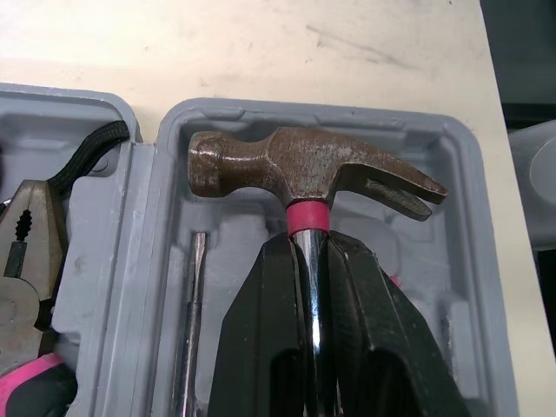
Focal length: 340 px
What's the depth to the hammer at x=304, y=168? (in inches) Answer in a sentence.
Its depth is about 3.9 in.
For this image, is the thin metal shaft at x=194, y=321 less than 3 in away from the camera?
no
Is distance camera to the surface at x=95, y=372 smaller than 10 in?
yes
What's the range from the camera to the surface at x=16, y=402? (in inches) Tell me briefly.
Depth: 3.8 in.
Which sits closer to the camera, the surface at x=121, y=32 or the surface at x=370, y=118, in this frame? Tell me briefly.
the surface at x=370, y=118
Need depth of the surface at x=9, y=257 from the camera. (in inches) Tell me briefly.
4.3 in or so.
